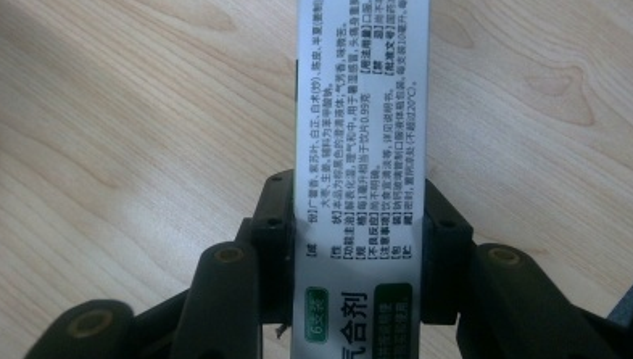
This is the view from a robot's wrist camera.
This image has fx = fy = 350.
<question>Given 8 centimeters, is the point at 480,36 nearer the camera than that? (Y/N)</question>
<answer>N.</answer>
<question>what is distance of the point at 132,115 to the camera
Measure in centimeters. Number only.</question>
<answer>16.4</answer>
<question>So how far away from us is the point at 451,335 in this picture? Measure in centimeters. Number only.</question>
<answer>16.9</answer>
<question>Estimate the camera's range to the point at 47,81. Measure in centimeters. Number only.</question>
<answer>16.3</answer>
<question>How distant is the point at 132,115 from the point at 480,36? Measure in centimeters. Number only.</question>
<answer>16.7</answer>
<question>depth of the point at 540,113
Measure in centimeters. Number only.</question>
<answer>16.5</answer>
